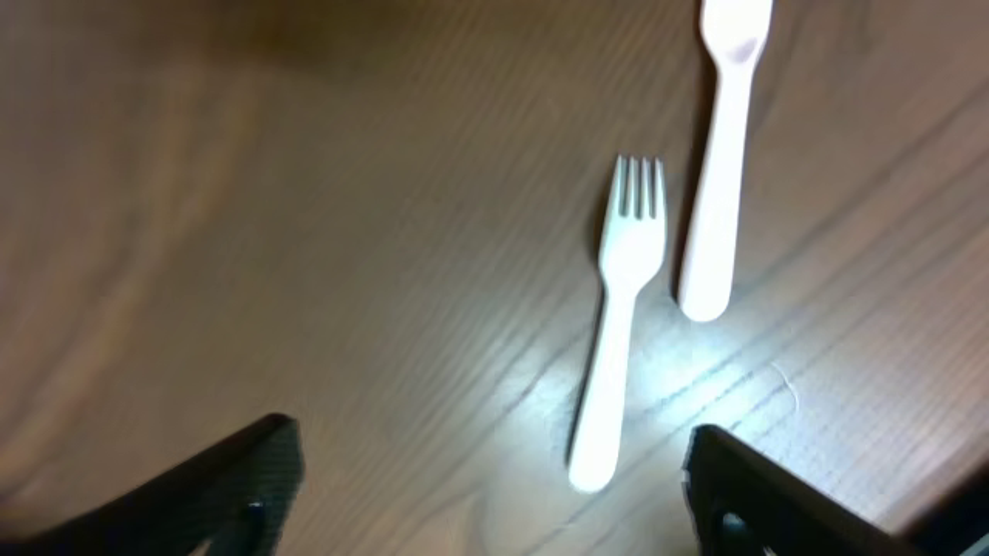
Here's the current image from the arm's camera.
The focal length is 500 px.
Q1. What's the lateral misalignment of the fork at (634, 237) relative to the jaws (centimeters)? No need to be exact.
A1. 6 cm right

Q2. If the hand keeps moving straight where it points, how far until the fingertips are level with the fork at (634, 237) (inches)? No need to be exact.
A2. 5 in

